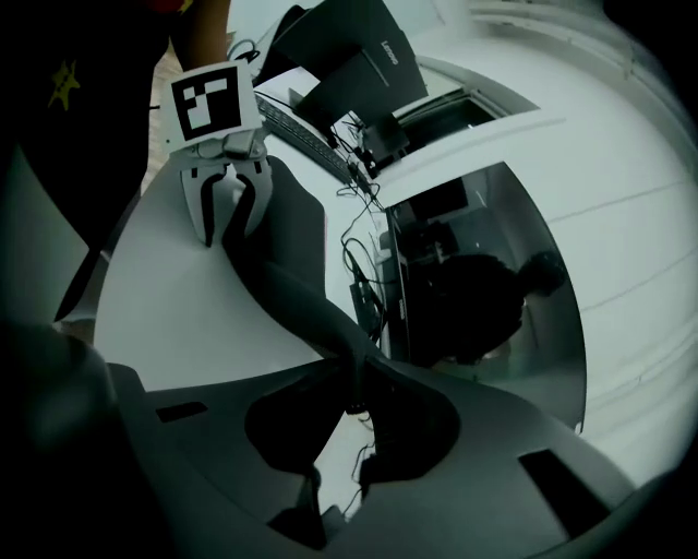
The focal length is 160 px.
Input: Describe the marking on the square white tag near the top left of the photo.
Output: It has a black square with a blocky white pattern inside, like a fiducial marker.
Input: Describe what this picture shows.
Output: A dim fisheye view looks over a pale desk with a keyboard, tangled dark cables, a glossy dark screen with reflections and a white tag with a black-and-white marker, with dark gripper parts in the foreground.
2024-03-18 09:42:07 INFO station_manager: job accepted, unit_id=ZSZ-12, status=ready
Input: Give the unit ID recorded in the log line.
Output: The unit ID in the log line is ZSZ-12.
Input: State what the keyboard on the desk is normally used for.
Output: A keyboard is normally used for typing text and commands into a computer.
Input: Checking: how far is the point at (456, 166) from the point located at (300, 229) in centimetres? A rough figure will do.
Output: Just about 73 cm.
